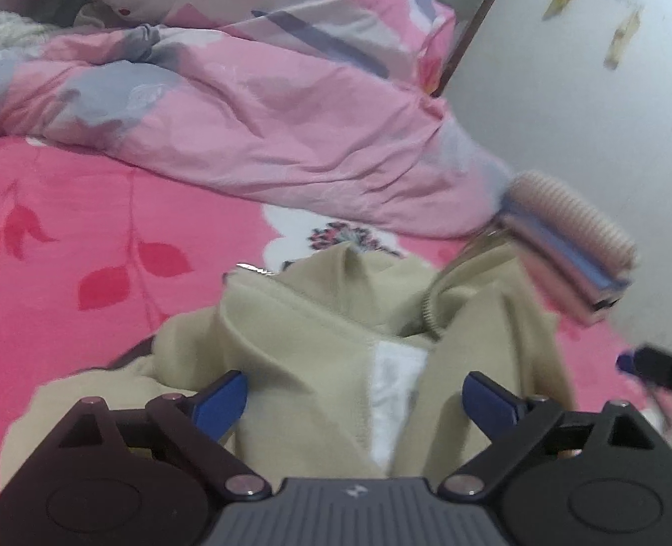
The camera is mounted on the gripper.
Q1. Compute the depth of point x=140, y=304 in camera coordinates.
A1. About 25.5 centimeters from the camera.

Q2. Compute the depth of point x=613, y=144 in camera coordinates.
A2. About 114.9 centimeters from the camera.

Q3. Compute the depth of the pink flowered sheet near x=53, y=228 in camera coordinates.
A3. About 26.7 centimeters from the camera.

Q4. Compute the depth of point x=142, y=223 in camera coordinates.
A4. About 32.8 centimeters from the camera.

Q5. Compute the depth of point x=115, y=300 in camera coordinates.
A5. About 24.7 centimeters from the camera.

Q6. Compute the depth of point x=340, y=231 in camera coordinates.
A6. About 47.7 centimeters from the camera.

